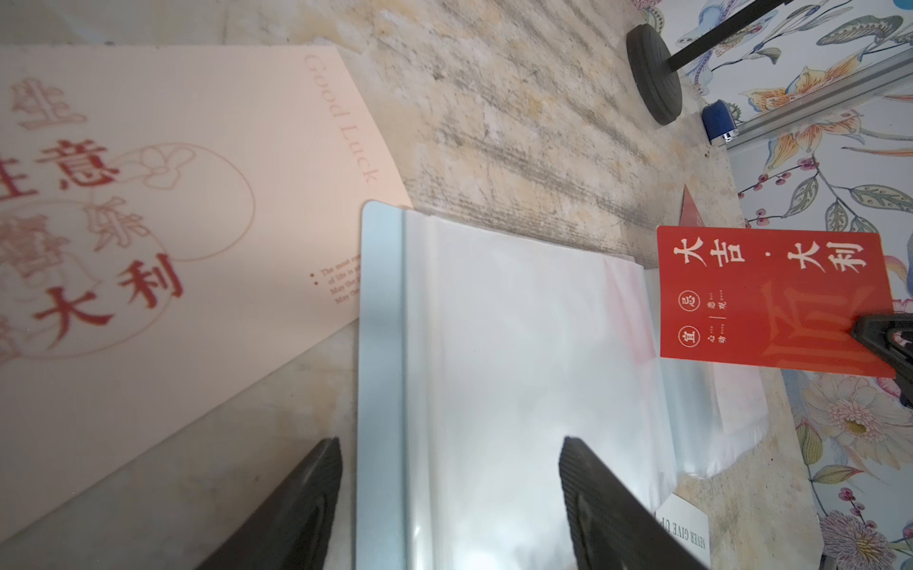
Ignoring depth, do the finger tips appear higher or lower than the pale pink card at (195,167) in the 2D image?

lower

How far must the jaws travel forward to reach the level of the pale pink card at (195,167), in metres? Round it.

0.03 m

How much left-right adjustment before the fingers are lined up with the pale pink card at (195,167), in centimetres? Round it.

7 cm left

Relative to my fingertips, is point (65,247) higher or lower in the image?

higher

